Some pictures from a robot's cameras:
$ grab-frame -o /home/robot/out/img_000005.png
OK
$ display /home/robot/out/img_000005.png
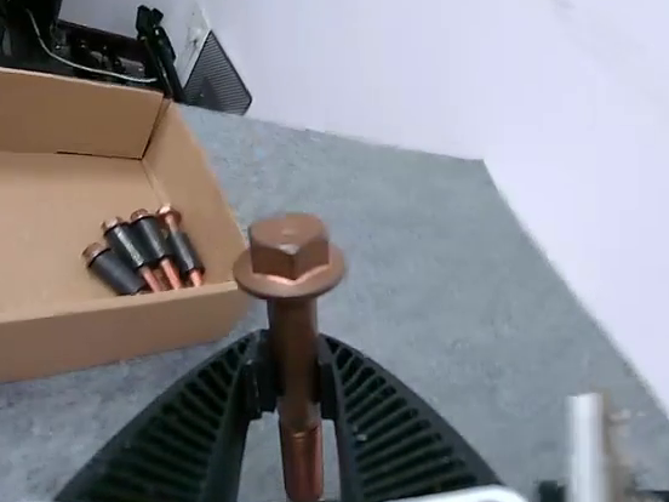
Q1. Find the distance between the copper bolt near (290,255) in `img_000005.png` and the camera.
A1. Approx. 10.9 cm

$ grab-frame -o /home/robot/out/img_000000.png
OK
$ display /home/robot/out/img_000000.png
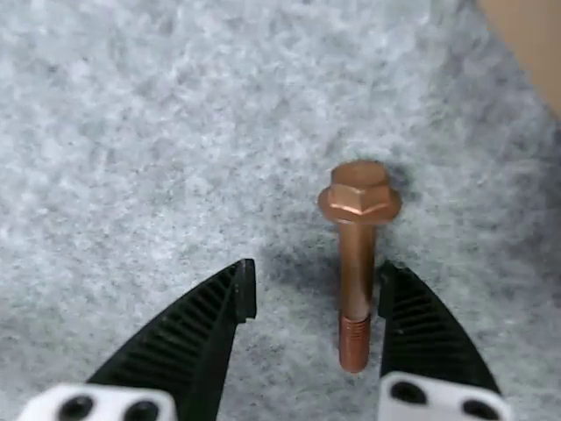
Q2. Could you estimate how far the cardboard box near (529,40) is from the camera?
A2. Approx. 9.4 cm

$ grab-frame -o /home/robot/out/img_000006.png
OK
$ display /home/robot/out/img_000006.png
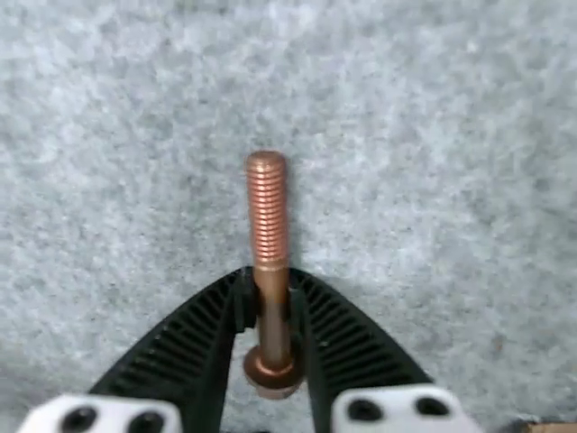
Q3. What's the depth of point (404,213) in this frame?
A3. Approx. 11.1 cm

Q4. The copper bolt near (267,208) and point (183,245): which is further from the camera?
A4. Point (183,245)

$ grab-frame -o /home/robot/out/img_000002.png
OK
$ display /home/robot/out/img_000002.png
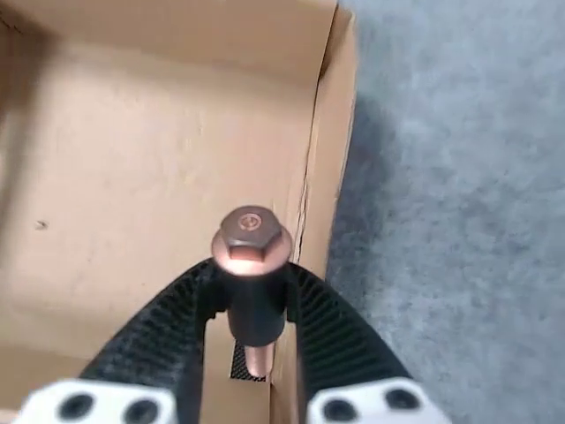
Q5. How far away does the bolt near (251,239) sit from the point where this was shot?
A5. Approx. 11.1 cm

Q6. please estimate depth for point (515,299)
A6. Approx. 21.7 cm

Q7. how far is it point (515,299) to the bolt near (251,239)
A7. Approx. 17.7 cm

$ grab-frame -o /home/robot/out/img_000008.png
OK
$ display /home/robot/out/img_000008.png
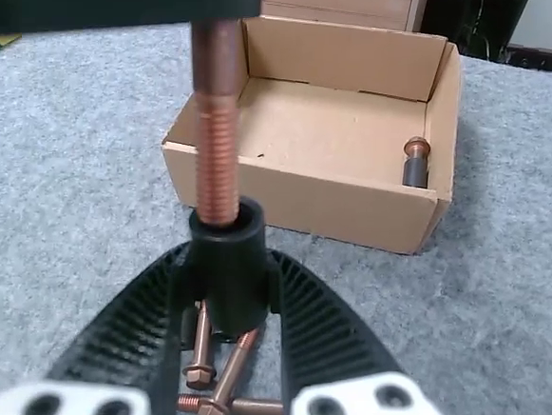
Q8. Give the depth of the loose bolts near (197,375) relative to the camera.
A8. Approx. 25.0 cm

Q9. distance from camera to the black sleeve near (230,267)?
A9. Approx. 11.5 cm

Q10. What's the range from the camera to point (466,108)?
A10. Approx. 40.7 cm

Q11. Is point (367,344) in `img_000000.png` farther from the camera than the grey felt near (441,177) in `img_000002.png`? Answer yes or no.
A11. No

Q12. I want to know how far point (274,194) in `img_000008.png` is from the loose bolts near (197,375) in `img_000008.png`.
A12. Approx. 12.4 cm

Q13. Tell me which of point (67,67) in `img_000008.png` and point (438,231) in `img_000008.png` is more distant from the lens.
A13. Point (67,67) in `img_000008.png`

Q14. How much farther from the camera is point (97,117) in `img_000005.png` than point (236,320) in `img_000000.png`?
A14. 28.8 cm

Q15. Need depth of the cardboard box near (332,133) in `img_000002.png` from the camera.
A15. Approx. 20.1 cm

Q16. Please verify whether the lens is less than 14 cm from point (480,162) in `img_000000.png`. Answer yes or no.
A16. Yes

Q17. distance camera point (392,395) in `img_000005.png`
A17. Approx. 10.4 cm

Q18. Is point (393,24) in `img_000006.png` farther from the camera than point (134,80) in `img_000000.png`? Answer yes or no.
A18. No

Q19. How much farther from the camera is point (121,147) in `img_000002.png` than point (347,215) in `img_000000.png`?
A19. 11.2 cm

